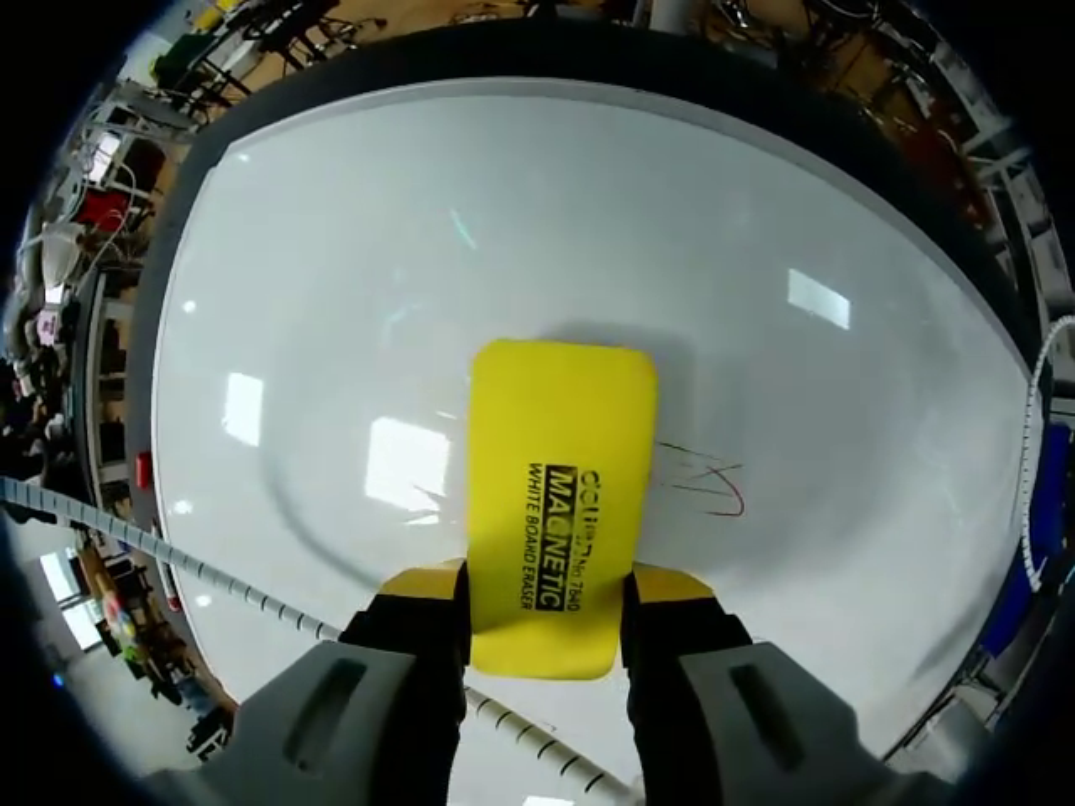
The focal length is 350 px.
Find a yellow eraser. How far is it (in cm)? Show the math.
Pixel: (561, 412)
Edges: (467, 504), (641, 517)
Size in pixels = sqrt((641 - 467)^2 + (517 - 504)^2) = 174 px
True size: about 4.5 cm
Distance = focal length * true size / size in pixels = 350 * 4.5 / 174 = 9.1 cm
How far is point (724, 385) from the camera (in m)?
0.11
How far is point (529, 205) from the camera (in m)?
0.12
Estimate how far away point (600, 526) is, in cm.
8.5
